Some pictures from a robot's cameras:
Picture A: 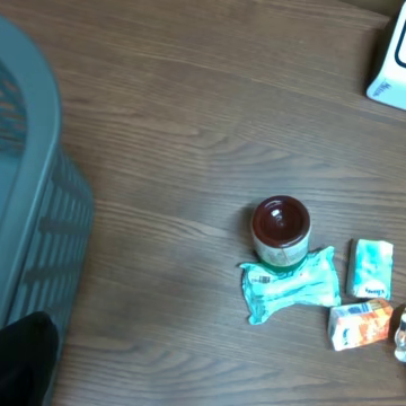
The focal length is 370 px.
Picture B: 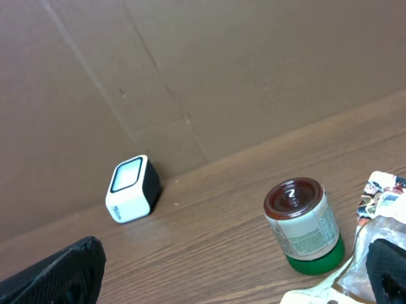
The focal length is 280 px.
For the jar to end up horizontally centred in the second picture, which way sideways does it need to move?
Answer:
left
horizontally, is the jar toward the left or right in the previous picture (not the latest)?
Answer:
right
